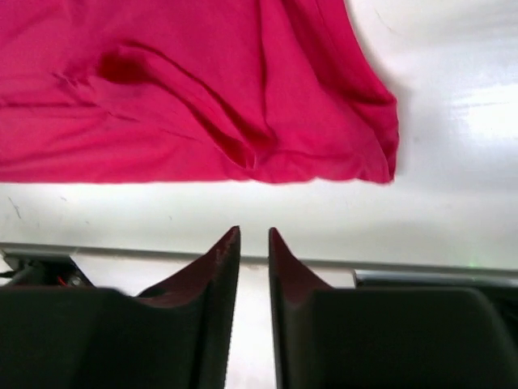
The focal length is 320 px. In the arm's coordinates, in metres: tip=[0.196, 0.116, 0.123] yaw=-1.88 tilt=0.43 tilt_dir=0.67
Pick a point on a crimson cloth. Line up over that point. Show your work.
Crimson cloth: pixel (123, 91)
Where the gripper would land: (310, 138)
Offset right in the picture ≈ -0.151 m
Offset up in the picture ≈ 0.020 m
Picture right, in the arm's axes = (cos(yaw), sin(yaw)) = (cos(-1.88), sin(-1.88)) = (-0.304, -0.953)
Picture up, in the arm's axes = (-sin(yaw), cos(yaw)) = (0.953, -0.304)
Move = offset right × picture right + offset up × picture up = -0.151 × (-0.304, -0.953) + 0.020 × (0.953, -0.304) = (0.065, 0.138) m
Target = tip + move = (0.196, 0.116) + (0.065, 0.138) = (0.261, 0.254) m
Distance to move = √(0.065² + 0.138²) = 0.153 m
Lined up already (within 0.02 m)? 0.153 ≥ 0.02, so no
